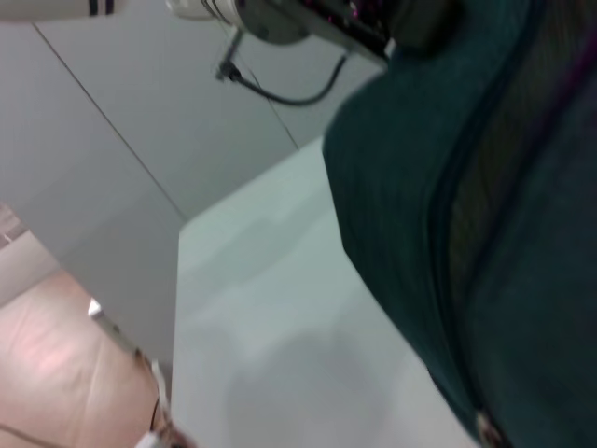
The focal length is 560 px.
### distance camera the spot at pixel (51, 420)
2.07 m

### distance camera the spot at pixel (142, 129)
1.39 m

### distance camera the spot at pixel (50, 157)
1.40 m

